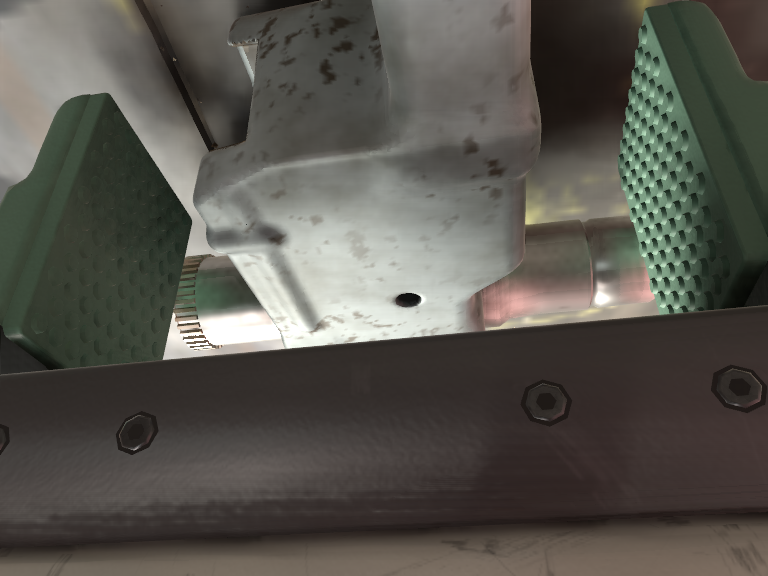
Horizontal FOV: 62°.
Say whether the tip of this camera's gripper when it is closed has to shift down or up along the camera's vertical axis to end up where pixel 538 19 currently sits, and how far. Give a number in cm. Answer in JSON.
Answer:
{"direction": "up", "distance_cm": 2.0}

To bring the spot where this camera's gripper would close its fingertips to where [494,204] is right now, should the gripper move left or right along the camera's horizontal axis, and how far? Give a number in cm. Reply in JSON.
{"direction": "right", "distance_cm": 1.7}

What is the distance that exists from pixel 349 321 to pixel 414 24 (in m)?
0.067

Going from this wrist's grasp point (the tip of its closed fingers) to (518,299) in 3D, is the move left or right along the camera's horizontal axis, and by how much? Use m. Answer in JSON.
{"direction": "right", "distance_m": 0.030}

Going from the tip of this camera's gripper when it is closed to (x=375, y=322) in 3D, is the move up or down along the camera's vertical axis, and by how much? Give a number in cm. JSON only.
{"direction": "down", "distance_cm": 3.8}

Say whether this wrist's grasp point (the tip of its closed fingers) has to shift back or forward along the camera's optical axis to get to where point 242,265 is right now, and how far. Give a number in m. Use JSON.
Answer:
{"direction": "back", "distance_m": 0.019}

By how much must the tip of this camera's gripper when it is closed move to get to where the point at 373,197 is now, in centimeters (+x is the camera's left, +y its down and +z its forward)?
(0.1, 1.8, -3.4)

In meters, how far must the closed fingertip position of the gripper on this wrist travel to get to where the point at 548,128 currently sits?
0.042

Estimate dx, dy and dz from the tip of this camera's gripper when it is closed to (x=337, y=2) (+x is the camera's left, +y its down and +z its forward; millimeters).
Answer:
(7, -14, -25)

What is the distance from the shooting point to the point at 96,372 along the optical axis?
7.5 centimetres

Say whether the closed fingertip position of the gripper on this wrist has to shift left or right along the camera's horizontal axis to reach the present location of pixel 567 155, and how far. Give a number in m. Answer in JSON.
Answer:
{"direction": "right", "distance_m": 0.044}

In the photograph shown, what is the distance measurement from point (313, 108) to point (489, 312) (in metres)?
0.068

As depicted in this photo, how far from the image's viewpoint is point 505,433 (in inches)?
2.44

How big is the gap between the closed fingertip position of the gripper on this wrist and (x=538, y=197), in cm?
5.4

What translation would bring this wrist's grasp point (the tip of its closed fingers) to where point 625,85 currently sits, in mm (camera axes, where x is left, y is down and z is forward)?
(-51, -11, 7)

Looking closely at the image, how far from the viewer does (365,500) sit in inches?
2.39

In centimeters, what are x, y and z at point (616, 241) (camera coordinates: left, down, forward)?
(-5.0, -1.0, 13.7)

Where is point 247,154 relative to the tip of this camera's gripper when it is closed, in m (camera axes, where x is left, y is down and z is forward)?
(0.019, 0.012, -0.036)

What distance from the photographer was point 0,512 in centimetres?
6.7

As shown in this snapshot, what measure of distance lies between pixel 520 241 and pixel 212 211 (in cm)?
4.9
